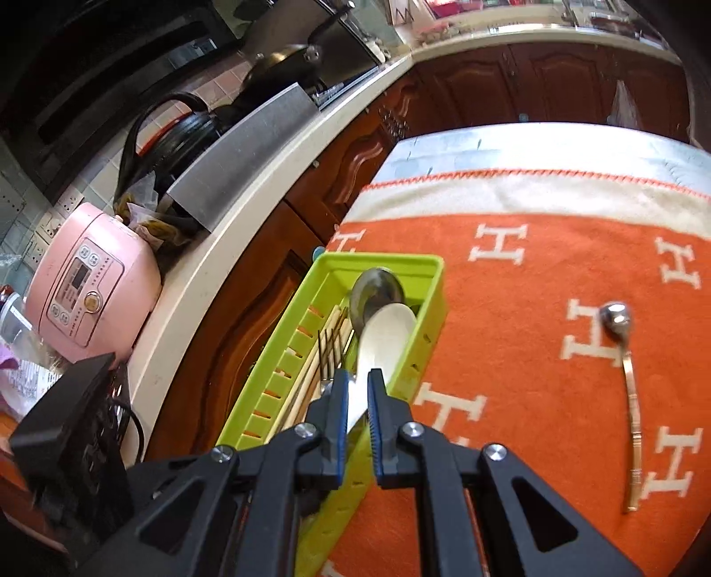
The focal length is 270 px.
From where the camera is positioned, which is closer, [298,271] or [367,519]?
[367,519]

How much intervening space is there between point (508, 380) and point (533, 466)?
58 millimetres

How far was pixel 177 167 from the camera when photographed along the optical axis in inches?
14.47

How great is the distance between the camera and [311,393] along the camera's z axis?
0.689 feet

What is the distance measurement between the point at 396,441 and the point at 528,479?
0.140 ft

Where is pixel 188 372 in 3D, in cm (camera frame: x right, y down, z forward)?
(-20.9, 8.2, 28.5)

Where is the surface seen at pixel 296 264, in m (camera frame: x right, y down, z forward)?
(-0.094, -0.065, 0.414)

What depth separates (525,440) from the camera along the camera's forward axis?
0.397 ft

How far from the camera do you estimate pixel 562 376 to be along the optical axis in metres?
0.127

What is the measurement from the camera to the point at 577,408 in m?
0.111

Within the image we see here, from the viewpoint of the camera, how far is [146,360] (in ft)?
0.758

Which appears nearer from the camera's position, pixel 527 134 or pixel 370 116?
pixel 527 134

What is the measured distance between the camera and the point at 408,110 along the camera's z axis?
0.642m

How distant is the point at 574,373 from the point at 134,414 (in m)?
0.399

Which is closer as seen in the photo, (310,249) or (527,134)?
(527,134)

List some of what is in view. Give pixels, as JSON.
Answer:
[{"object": "pink rice cooker", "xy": [89, 284]}, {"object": "gold handle", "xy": [631, 400]}, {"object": "black box", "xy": [67, 426]}]

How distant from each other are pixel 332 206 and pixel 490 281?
0.349 meters

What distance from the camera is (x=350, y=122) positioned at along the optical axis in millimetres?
458
